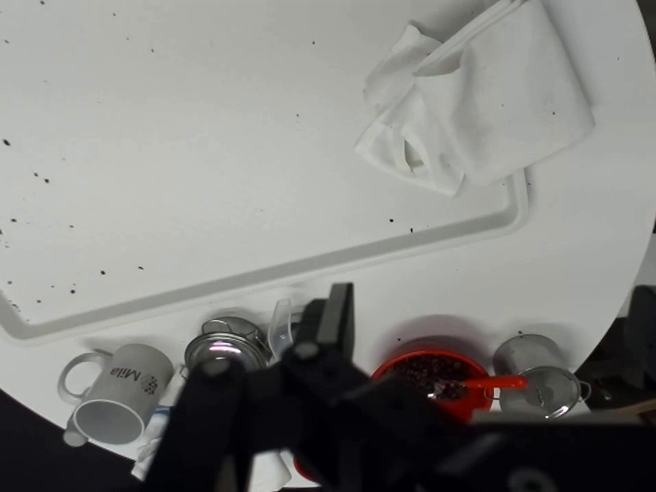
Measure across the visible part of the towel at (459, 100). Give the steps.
Physical size ≈ 20.5 cm
Edges: (365, 129), (575, 65)
Apparent size = √((575 - 365)² + (129 - 65)²) = 220 px
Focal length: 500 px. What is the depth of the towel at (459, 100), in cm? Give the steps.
Distance from the camera = focal length · physical size / apparent size = 500 · 20.5 / 220 = 46.6 cm
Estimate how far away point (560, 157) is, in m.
0.536
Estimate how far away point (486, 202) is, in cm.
56.1
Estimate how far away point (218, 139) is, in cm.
51.3
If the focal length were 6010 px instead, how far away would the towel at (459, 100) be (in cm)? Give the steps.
Distance from the camera = focal length · physical size / apparent size = 6010 · 20.5 / 220 = 560.0 cm
